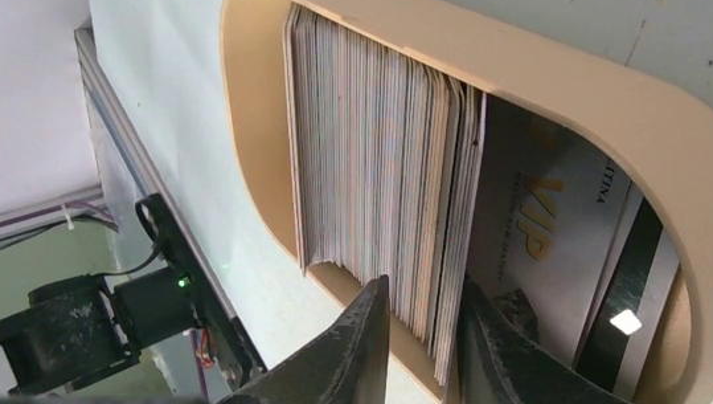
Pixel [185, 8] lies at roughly 14.2 inches from the camera.
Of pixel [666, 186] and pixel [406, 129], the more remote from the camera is pixel [406, 129].
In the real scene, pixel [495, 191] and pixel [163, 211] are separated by 17.6 inches, point to point.
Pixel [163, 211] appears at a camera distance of 22.0 inches.
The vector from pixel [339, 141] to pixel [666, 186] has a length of 4.2 inches.
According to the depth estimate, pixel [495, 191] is 6.7 inches from the camera.
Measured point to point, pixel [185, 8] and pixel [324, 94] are 8.7 inches apart.
